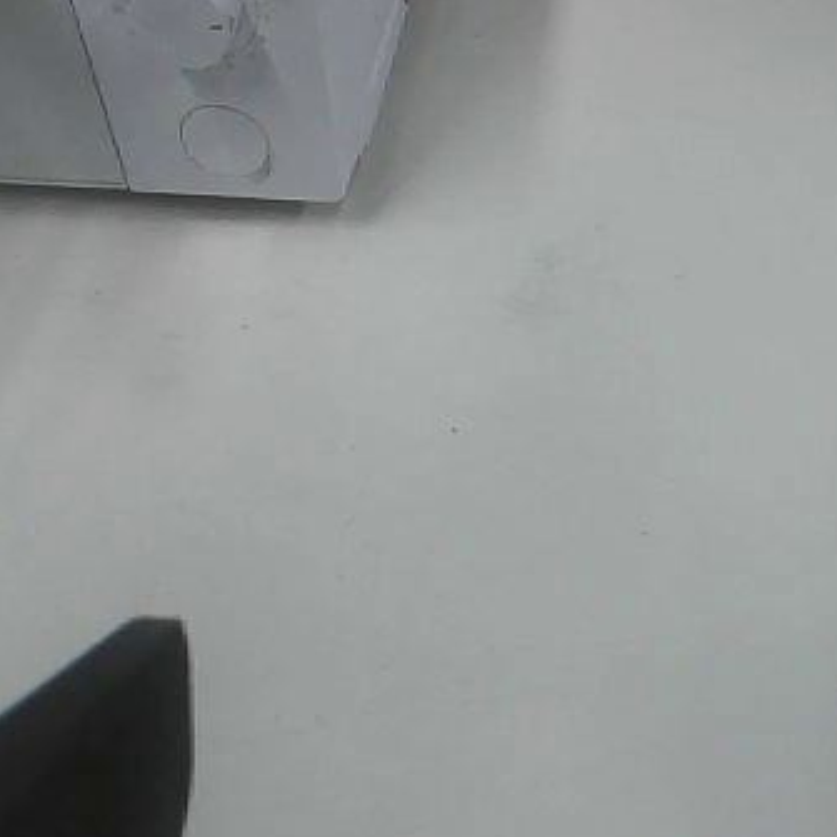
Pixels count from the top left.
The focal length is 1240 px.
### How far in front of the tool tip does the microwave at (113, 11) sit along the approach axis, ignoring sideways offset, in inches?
around 15.1 in

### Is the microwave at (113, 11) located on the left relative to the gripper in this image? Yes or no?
yes

